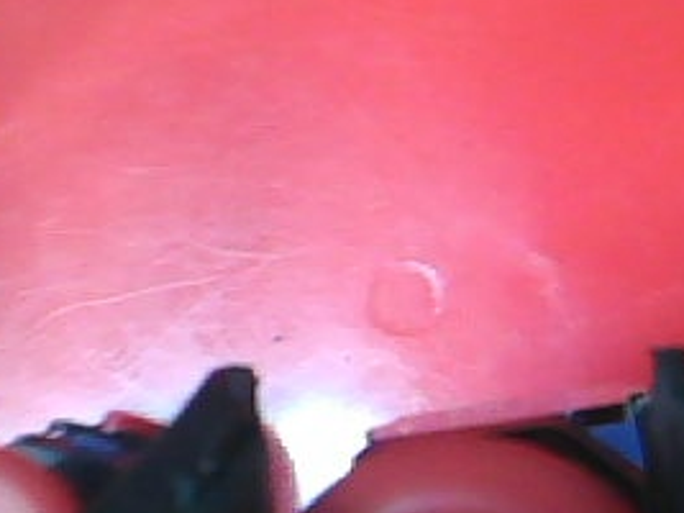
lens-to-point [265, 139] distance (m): 0.275
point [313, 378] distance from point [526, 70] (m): 0.079
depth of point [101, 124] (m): 0.280
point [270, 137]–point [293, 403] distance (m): 0.057
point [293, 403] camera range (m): 0.267
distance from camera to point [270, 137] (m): 0.274
